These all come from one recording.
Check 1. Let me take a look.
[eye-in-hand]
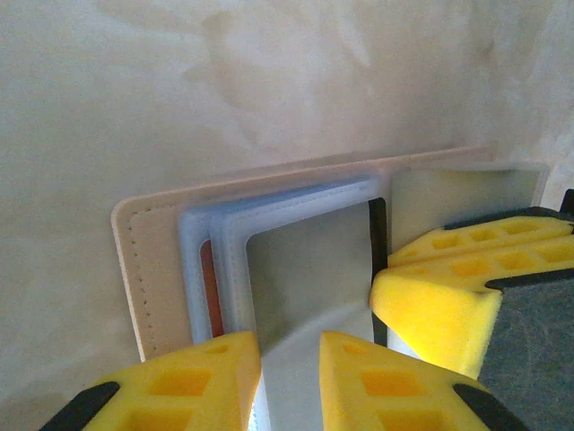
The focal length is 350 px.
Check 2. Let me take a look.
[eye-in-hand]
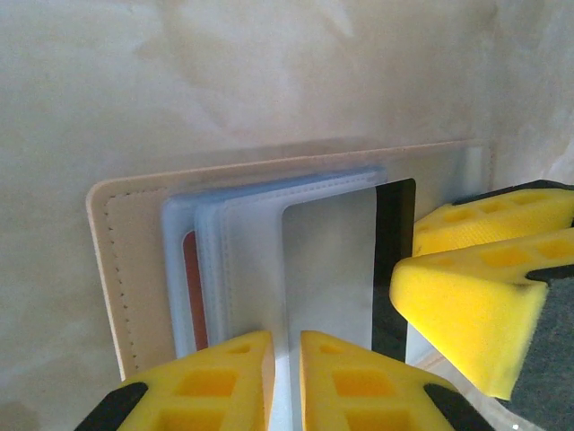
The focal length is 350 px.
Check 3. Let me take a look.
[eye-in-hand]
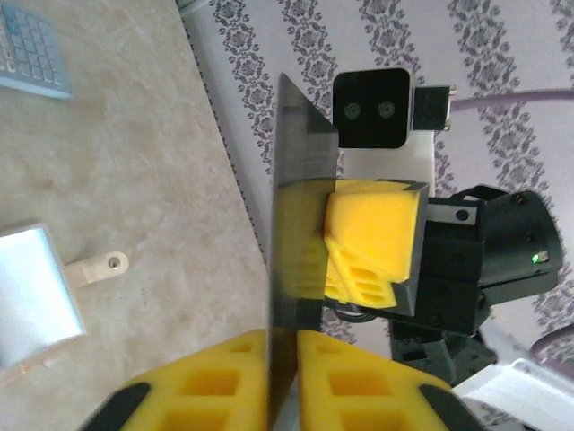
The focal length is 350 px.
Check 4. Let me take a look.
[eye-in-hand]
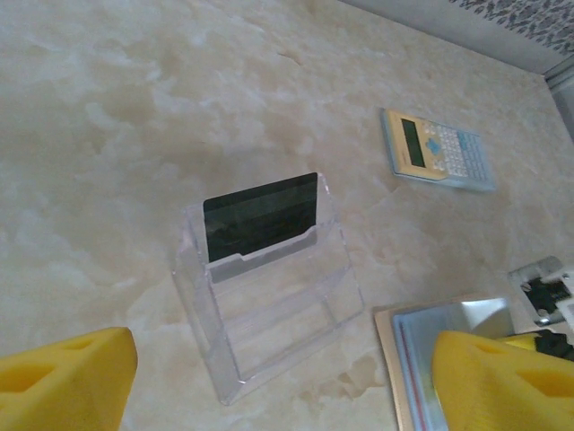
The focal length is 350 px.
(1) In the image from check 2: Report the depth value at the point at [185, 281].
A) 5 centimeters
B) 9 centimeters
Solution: B
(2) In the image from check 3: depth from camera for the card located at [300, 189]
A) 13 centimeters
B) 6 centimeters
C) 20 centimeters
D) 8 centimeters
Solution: D
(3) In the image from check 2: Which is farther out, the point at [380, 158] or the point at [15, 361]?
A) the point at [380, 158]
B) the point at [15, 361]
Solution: A
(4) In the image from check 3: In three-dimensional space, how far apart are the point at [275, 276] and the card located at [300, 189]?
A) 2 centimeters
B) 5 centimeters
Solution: A
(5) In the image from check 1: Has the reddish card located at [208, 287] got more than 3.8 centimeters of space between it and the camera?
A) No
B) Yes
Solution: B
